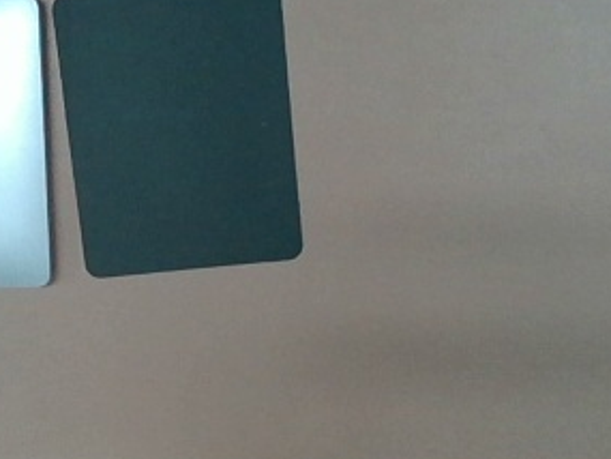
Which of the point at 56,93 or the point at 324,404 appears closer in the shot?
the point at 56,93

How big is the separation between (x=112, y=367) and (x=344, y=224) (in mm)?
208

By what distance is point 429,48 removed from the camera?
0.615 metres

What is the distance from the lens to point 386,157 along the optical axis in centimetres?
62.3

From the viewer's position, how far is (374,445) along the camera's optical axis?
2.146 ft

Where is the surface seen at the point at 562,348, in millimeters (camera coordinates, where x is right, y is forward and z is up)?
(195, 656, -92)

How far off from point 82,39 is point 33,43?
0.035 meters

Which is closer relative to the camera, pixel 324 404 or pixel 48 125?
pixel 48 125

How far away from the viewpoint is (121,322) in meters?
0.623

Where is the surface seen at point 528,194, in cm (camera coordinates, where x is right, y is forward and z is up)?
(16.3, 63.7, 2.6)

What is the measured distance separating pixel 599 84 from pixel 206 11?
0.947 ft

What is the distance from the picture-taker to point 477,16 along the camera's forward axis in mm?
615

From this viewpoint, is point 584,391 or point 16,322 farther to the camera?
point 584,391

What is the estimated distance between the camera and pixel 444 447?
0.659 metres

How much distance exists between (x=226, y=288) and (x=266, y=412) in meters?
0.104

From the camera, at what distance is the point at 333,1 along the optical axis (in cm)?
60.4

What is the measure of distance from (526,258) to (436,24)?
0.609ft

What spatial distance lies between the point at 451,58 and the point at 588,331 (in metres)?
0.232

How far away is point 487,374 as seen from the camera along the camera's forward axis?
0.654m

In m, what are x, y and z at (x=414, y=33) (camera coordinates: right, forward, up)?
(0.077, 0.612, 0.140)

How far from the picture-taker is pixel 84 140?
602 millimetres
